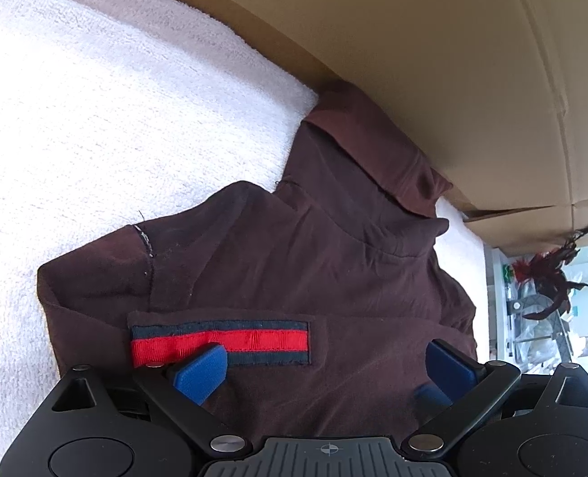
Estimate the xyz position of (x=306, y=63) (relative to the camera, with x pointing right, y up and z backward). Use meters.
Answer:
(0.007, 0.125, -0.218)

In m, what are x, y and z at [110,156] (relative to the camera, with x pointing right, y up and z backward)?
(-0.086, 0.039, -0.138)

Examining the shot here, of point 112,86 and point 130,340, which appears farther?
point 112,86

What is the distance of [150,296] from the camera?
125mm

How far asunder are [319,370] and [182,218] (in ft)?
0.357

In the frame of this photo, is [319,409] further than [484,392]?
Yes

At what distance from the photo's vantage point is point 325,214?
0.203 meters

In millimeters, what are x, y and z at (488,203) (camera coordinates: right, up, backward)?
(253, 50, -390)

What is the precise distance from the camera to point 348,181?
23.4 centimetres

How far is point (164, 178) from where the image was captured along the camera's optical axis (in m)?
0.157

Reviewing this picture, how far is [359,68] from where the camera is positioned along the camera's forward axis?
8.43 inches

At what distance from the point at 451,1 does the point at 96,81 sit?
189 mm

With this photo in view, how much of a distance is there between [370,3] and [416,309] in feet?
0.792

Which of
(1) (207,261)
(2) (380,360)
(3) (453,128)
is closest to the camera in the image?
(1) (207,261)

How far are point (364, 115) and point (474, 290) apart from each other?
0.321 metres

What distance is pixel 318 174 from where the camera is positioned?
0.704 feet

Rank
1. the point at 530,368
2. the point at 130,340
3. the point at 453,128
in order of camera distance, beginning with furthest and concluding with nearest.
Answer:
the point at 530,368, the point at 453,128, the point at 130,340

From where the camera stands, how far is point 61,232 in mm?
118

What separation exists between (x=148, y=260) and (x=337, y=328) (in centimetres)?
12.1

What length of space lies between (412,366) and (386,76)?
0.737ft

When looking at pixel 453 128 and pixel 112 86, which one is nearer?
pixel 112 86

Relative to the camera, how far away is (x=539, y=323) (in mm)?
515

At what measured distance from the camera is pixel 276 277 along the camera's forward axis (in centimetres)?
17.9
